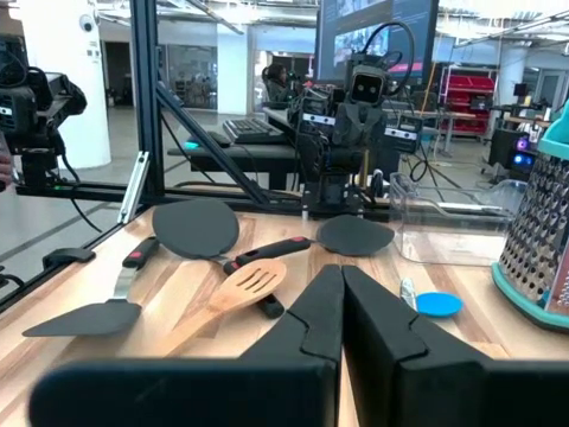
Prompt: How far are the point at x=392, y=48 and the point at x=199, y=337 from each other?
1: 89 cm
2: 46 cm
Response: 1: 89 cm

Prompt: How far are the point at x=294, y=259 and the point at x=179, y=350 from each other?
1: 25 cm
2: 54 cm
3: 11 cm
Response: 1: 25 cm

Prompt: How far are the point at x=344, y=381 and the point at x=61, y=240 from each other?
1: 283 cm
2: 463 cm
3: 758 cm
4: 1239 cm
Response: 1: 283 cm

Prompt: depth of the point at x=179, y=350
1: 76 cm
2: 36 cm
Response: 2: 36 cm

